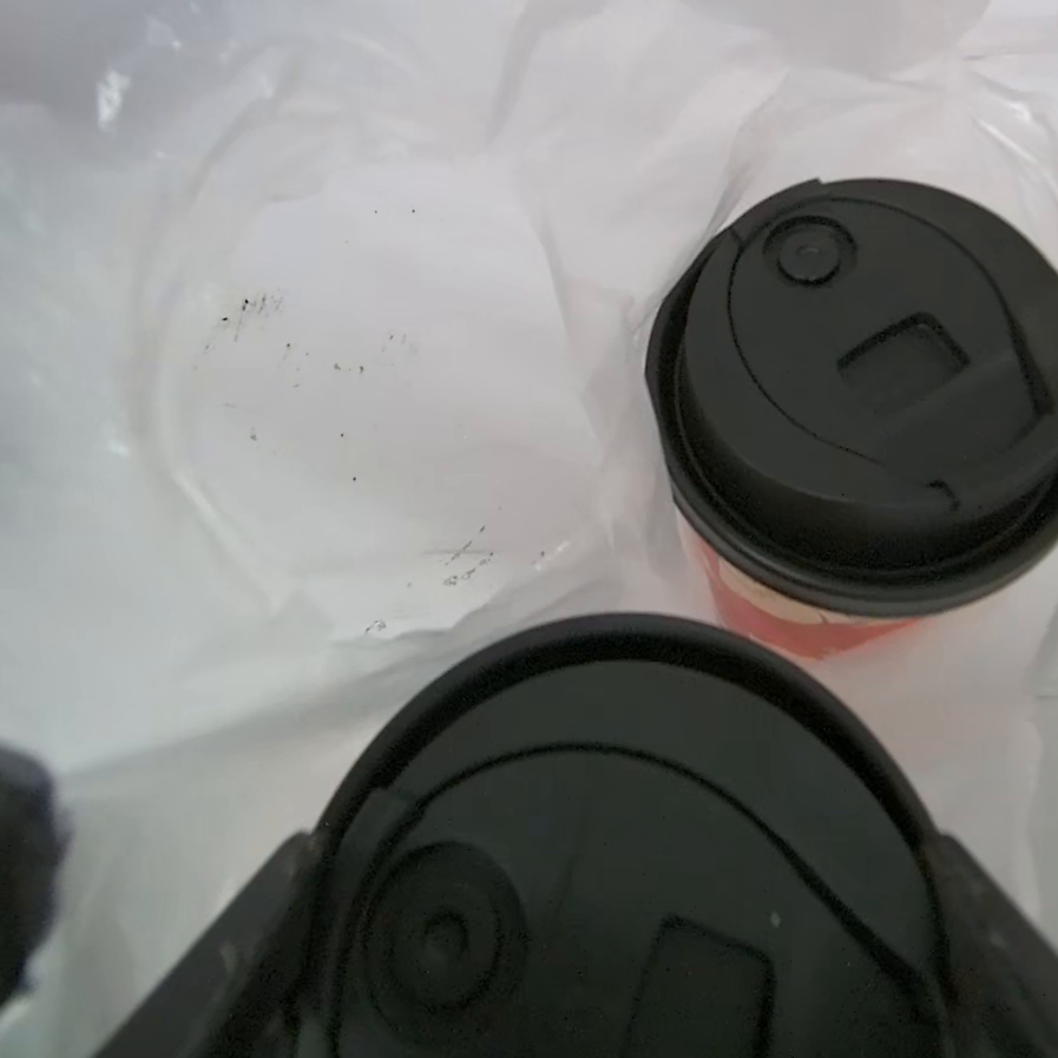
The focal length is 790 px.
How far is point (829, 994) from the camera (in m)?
0.081
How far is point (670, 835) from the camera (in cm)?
8.7
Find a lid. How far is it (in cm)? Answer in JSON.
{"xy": [630, 960], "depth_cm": 8.3}
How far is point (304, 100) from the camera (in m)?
0.481
